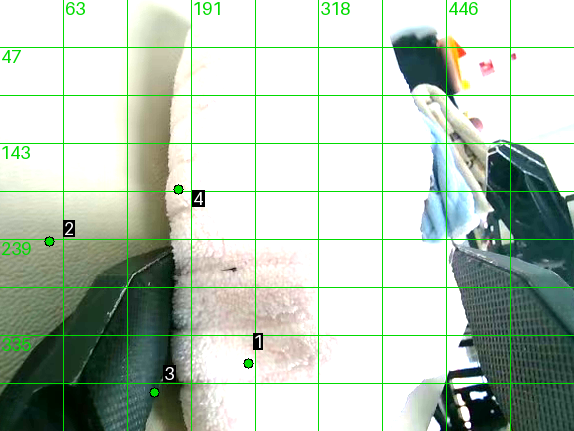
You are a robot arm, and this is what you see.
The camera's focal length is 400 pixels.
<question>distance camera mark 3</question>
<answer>about 0.076 m</answer>
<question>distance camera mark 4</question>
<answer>about 0.083 m</answer>
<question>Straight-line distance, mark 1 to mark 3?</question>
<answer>about 0.019 m</answer>
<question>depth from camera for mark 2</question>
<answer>about 0.077 m</answer>
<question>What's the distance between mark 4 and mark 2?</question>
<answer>about 0.027 m</answer>
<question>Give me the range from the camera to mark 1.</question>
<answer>about 0.079 m</answer>
